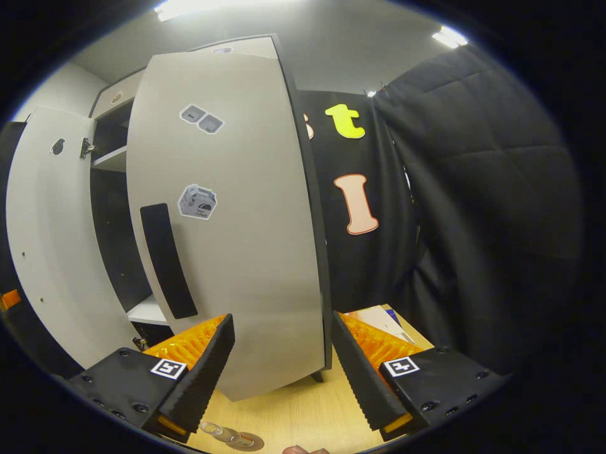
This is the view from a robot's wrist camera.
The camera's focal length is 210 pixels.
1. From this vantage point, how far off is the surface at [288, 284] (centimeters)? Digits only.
31.3
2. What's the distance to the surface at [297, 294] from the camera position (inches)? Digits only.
12.7
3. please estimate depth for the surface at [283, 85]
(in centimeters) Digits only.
27.3
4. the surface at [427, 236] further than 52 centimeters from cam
yes
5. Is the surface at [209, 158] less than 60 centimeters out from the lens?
yes
